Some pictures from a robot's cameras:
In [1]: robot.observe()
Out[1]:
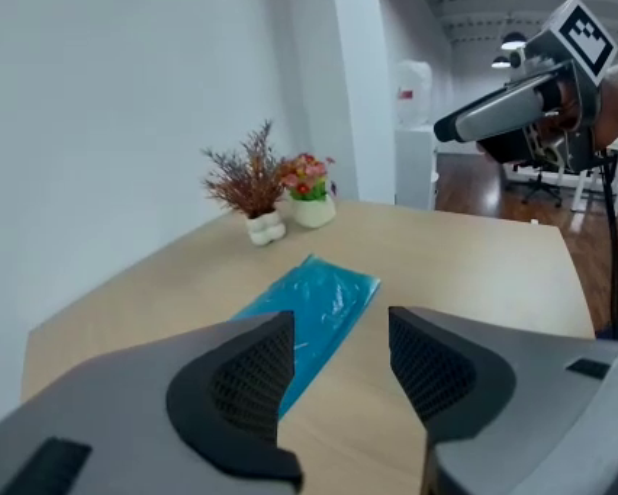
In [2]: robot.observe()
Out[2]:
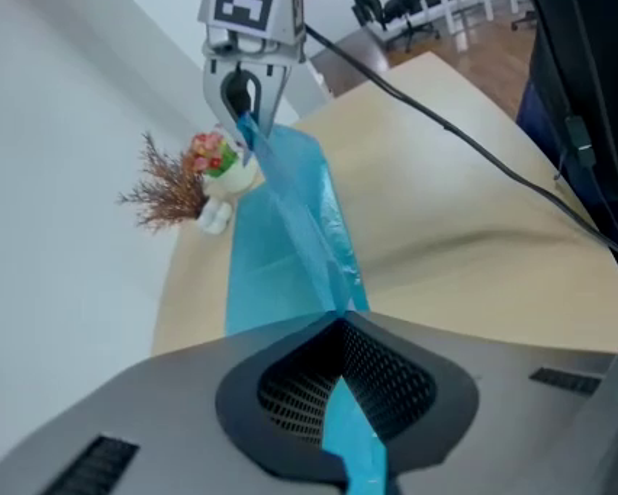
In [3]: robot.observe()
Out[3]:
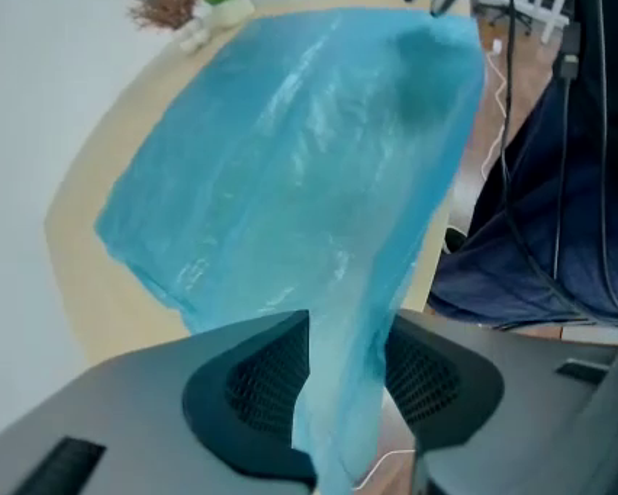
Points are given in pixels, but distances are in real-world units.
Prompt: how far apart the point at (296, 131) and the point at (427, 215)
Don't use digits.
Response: eighteen centimetres

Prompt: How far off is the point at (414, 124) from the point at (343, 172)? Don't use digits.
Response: ten centimetres

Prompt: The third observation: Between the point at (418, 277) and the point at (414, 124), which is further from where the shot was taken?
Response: the point at (414, 124)

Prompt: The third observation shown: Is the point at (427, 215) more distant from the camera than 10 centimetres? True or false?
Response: true

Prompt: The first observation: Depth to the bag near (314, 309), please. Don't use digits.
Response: thirty-four centimetres

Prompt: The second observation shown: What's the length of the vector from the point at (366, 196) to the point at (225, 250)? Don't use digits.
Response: forty centimetres

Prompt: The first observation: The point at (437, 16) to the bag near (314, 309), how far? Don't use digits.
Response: four hundred eighty-four centimetres

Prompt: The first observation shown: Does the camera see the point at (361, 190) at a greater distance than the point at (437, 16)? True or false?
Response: false

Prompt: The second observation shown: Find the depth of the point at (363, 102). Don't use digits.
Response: forty-one centimetres

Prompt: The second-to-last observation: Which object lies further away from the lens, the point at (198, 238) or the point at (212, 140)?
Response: the point at (198, 238)

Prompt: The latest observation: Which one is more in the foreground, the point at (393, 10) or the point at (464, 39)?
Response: the point at (464, 39)

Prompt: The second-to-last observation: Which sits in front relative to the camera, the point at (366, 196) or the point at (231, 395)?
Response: the point at (231, 395)

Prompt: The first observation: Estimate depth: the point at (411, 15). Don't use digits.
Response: one hundred forty-nine centimetres

